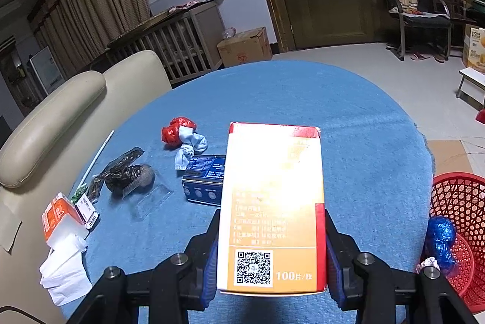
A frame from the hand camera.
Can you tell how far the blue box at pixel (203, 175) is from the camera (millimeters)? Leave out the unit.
321
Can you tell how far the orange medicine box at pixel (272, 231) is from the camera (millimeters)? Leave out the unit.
91
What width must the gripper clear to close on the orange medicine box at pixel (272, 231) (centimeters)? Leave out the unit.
4.4
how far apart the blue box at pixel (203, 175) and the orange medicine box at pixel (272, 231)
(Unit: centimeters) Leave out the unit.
24.8
